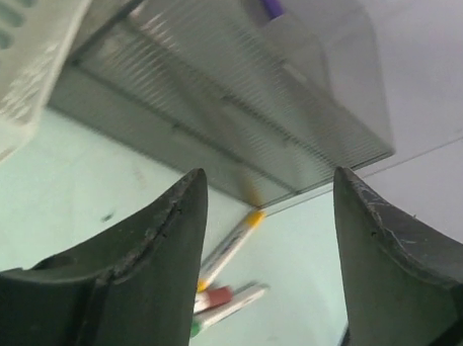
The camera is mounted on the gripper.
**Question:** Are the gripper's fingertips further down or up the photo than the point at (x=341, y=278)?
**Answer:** The gripper's fingertips are further up in the photo.

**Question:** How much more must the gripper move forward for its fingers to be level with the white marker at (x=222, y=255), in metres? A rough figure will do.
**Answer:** Around 0.07 m to go.

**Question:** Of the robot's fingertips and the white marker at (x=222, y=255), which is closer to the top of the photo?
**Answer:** The robot's fingertips are nearer the top of the photo than the white marker at (x=222, y=255).

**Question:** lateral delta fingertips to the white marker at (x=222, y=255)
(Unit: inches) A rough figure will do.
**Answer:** 2 in to the left, roughly.

